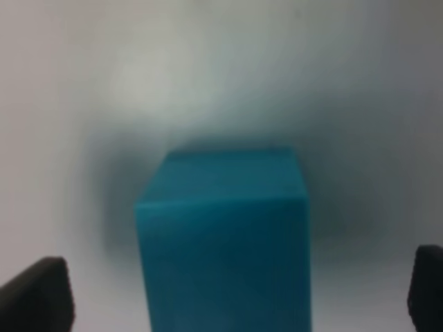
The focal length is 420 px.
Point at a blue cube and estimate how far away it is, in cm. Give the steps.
Position in the image: (225, 242)
Endpoints: (138, 242), (308, 239)
Span in the image = √((308 − 138)² + (242 − 239)²) = 170 px
Physical span ≈ 4.1 cm
Distance from the camera = focal length × physical span / span in the image = 420 × 4.1 / 170 = 10.1 cm
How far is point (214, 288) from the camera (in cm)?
10.6
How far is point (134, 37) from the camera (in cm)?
12.9
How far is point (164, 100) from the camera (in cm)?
13.4
